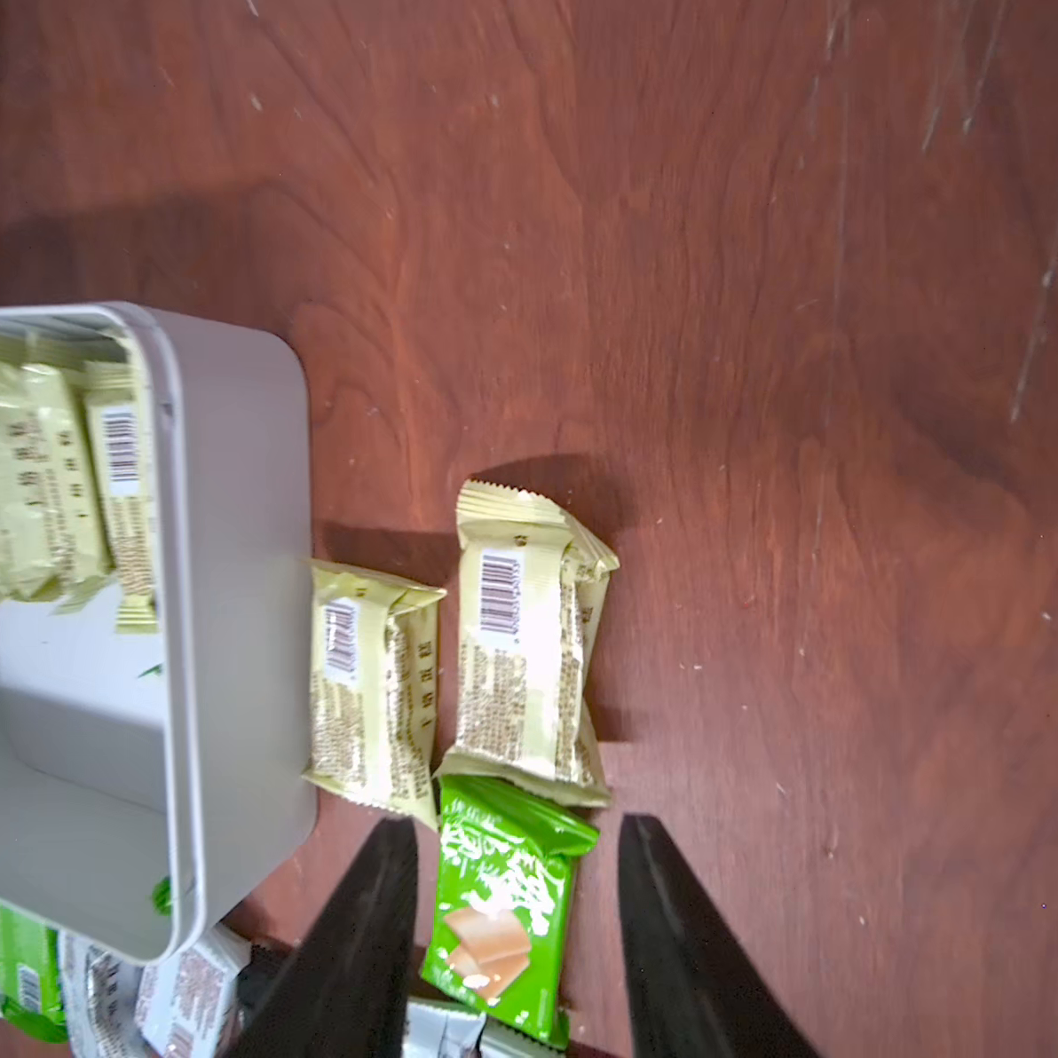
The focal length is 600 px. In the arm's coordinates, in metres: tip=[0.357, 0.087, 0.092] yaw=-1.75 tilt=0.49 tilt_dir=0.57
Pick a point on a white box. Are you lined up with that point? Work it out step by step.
White box: at (61, 778)
Spot straight below the gripper: (628, 674)
Offset right in the picture ≈ -0.258 m
Offset up in the picture ≈ -0.082 m
Picture right, in the arm's axes = (cos(yaw), sin(yaw)) = (cos(-1.75), sin(-1.75)) = (-0.178, -0.984)
Picture up, in the arm's axes = (-sin(yaw), cos(yaw)) = (0.984, -0.178)
Move = offset right · picture right + offset up · picture up = -0.258 · (-0.178, -0.984) + (-0.082) · (0.984, -0.178) = (-0.035, 0.268) m
Target = tip + move = (0.357, 0.087) + (-0.035, 0.268) = (0.322, 0.355) m
Distance to move = √((-0.035)² + 0.268²) = 0.270 m
Lined up (within 0.02 m)? 0.270 ≥ 0.02, so no
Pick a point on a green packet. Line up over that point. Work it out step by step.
Green packet: at (517, 845)
Spot straight below the gripper: (628, 674)
Offset right in the picture ≈ -0.030 m
Offset up in the picture ≈ -0.049 m
Picture right, in the arm's axes = (cos(yaw), sin(yaw)) = (cos(-1.75), sin(-1.75)) = (-0.178, -0.984)
Picture up, in the arm's axes = (-sin(yaw), cos(yaw)) = (0.984, -0.178)
Move = offset right · picture right + offset up · picture up = -0.030 · (-0.178, -0.984) + (-0.049) · (0.984, -0.178) = (-0.043, 0.038) m
Target = tip + move = (0.357, 0.087) + (-0.043, 0.038) = (0.314, 0.125) m
Distance to move = √((-0.043)² + 0.038²) = 0.057 m
Lined up before moving (within 0.02 m)? 0.057 ≥ 0.02, so no
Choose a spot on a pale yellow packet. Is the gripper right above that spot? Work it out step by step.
Pale yellow packet: at (375, 611)
Spot straight below the gripper: (628, 674)
Offset right in the picture ≈ -0.074 m
Offset up in the picture ≈ 0.014 m
Picture right, in the arm's axes = (cos(yaw), sin(yaw)) = (cos(-1.75), sin(-1.75)) = (-0.178, -0.984)
Picture up, in the arm's axes = (-sin(yaw), cos(yaw)) = (0.984, -0.178)
Move = offset right · picture right + offset up · picture up = -0.074 · (-0.178, -0.984) + 0.014 · (0.984, -0.178) = (0.027, 0.070) m
Target = tip + move = (0.357, 0.087) + (0.027, 0.070) = (0.384, 0.157) m
Distance to move = √(0.027² + 0.070²) = 0.075 m
Lined up (within 0.02 m)? 0.075 ≥ 0.02, so no
